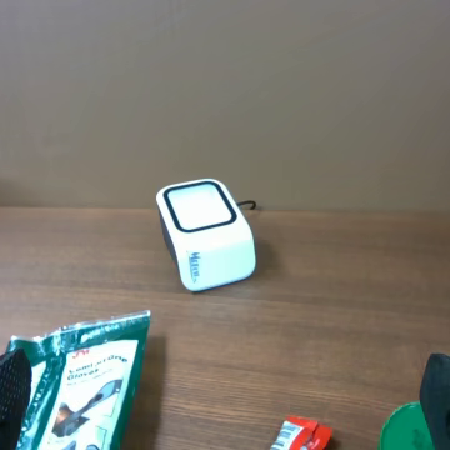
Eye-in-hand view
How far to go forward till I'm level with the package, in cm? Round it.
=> Approximately 16 centimetres.
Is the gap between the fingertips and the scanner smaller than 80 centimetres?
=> Yes.
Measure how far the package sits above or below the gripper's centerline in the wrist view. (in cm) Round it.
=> Just 17 centimetres down.
